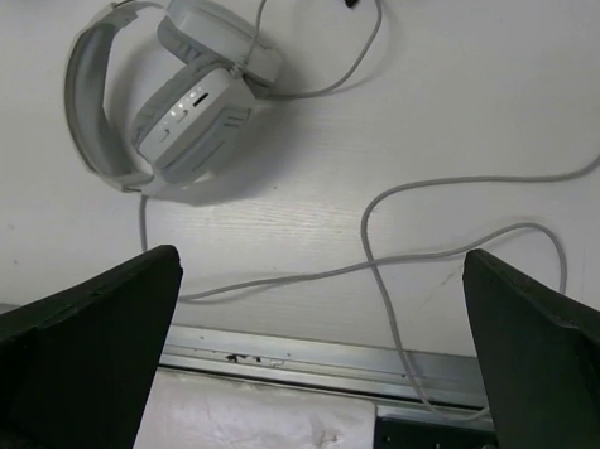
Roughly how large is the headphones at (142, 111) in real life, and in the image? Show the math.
Physical size ≈ 19.9 cm
Endpoints: (101, 177), (211, 3)
Apparent size = √((211 − 101)² + (177 − 3)²) = 206 px
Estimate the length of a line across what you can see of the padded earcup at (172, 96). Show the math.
Physical size ≈ 9.6 cm
Endpoints: (129, 135), (217, 56)
Apparent size = √((217 − 129)² + (135 − 56)²) = 118 px
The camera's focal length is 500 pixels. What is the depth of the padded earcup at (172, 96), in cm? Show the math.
Depth = focal length × physical size ÷ apparent size = 500 × 9.6 ÷ 118 = 40.7 cm
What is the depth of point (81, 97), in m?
0.48
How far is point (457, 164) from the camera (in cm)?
43.5
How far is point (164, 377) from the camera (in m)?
0.46
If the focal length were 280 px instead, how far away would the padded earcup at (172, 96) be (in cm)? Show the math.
Depth = focal length × physical size ÷ apparent size = 280 × 9.6 ÷ 118 = 22.8 cm
